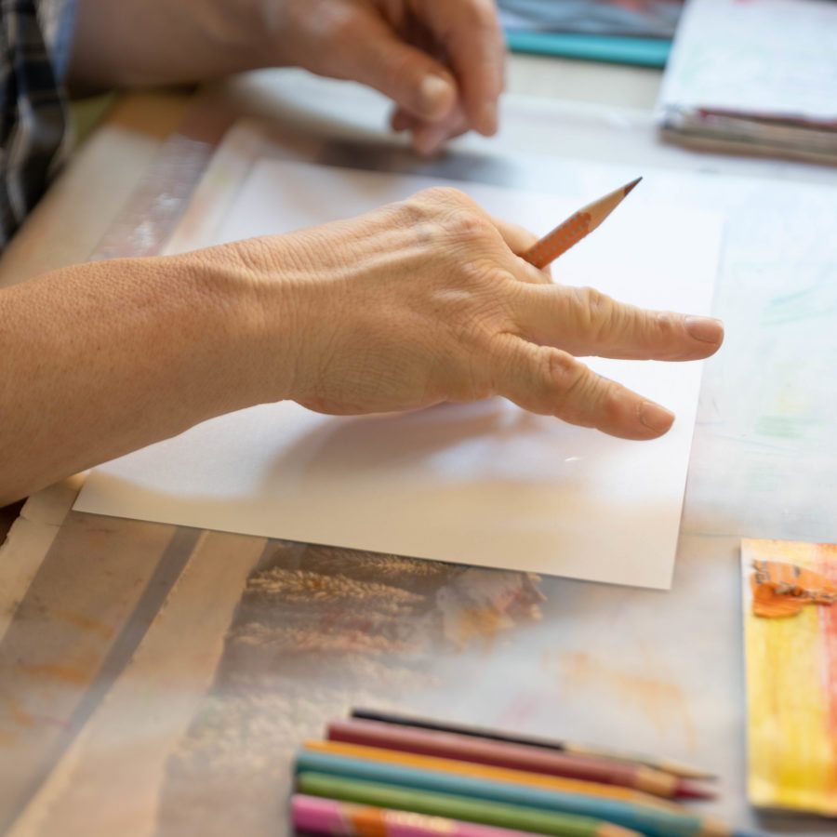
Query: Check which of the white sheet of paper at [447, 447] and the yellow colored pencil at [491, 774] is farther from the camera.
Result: white sheet of paper
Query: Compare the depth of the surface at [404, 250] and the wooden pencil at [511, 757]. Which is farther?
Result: surface at [404, 250]
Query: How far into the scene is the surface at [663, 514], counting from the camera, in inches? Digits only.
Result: 27.0
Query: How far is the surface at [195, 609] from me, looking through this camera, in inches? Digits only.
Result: 25.8
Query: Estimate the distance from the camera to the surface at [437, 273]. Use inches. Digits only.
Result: 28.4
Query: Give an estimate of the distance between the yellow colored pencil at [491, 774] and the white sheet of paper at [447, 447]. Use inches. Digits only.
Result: 7.3
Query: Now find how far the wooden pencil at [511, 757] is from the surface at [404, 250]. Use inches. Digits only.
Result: 9.8
